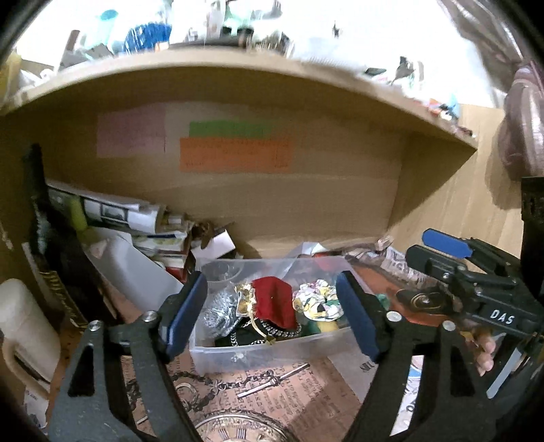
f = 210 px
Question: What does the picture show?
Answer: A clear bin of mixed items sits under a curved wooden shelf piled with clutter, with black gripper parts in the foreground.

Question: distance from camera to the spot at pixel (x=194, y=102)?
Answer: Close to 0.300 meters.

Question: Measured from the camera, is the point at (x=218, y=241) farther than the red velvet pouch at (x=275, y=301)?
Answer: Yes

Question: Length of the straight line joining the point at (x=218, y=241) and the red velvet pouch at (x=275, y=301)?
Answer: Close to 0.150 meters.

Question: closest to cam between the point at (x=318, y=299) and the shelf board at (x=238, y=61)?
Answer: The closer one is the shelf board.

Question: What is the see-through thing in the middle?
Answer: It is a clear plastic bin.

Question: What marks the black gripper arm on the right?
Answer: small white lettering

